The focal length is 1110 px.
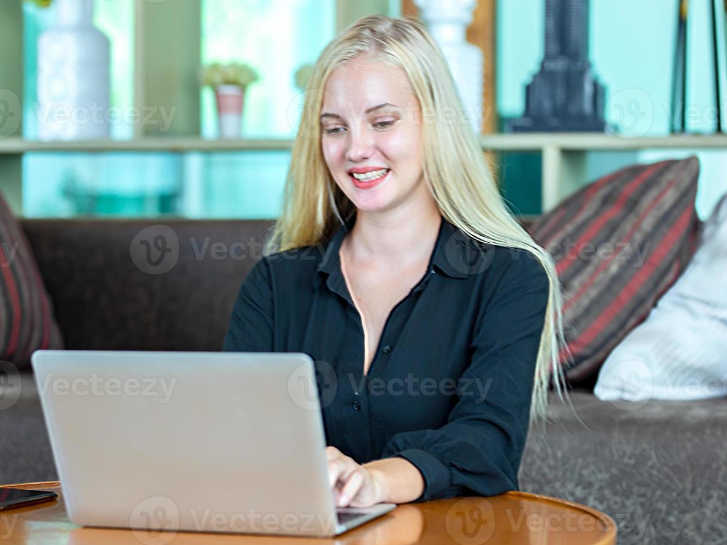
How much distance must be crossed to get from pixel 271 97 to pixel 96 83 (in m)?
0.56

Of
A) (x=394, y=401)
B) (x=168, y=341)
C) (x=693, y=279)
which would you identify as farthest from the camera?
(x=168, y=341)

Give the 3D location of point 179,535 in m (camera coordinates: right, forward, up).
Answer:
(-0.17, 1.04, -0.25)

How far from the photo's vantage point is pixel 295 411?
0.97m

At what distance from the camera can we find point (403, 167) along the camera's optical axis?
1592 mm

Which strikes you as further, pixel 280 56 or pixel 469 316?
pixel 280 56

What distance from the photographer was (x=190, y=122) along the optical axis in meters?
3.33

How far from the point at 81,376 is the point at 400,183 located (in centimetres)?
70

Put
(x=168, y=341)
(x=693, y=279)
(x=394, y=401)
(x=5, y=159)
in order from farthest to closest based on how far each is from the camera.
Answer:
(x=5, y=159) → (x=168, y=341) → (x=693, y=279) → (x=394, y=401)

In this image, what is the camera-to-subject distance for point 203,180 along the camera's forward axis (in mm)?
3496

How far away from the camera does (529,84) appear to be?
2.91 metres

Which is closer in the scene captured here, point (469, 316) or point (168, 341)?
point (469, 316)

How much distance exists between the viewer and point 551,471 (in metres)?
1.93

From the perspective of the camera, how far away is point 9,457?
210 centimetres

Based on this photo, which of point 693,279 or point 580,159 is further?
point 580,159

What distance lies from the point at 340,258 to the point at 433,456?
1.60 ft

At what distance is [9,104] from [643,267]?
2011mm

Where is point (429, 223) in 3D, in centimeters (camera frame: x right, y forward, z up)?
(10, 164, 7)

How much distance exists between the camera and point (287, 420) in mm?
973

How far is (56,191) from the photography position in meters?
3.54

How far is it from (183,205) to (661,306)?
1741 mm

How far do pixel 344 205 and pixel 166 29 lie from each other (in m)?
1.68

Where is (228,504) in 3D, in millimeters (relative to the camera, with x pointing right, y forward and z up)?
(-124, 1028, -214)
